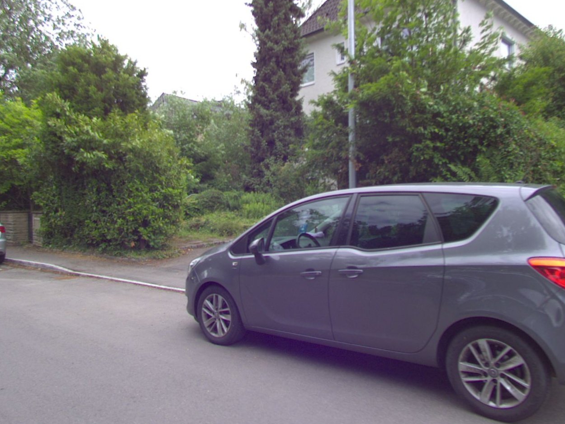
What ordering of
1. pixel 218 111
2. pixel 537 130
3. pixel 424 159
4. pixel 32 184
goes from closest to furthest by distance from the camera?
1. pixel 537 130
2. pixel 424 159
3. pixel 32 184
4. pixel 218 111

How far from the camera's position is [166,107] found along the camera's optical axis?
74.3ft

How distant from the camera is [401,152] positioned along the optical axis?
284 inches

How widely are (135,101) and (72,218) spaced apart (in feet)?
12.2

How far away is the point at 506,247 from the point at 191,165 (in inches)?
387

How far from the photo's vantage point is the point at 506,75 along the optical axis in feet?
25.2

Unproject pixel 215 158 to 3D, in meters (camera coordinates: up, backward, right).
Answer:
(2.66, -22.80, -3.45)

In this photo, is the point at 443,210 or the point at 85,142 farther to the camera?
the point at 85,142

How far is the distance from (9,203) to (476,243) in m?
18.2

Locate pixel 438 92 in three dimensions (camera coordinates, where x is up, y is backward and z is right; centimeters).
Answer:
(188, -737, 249)

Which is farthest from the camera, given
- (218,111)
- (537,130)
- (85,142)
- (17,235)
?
(218,111)

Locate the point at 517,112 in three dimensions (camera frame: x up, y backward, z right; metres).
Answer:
(1.42, -6.78, 3.41)

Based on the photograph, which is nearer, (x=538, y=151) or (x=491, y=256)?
(x=491, y=256)

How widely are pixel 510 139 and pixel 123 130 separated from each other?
826 cm

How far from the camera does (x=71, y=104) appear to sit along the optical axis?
11415mm

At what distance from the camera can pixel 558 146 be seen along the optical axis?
8.01m

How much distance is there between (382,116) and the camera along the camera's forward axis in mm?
7046

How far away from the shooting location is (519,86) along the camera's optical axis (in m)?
7.48

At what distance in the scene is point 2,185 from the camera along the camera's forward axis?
662 inches

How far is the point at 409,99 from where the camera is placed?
6.83m

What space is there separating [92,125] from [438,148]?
7919 mm

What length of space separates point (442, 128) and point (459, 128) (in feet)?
0.78

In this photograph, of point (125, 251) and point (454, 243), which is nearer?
point (454, 243)
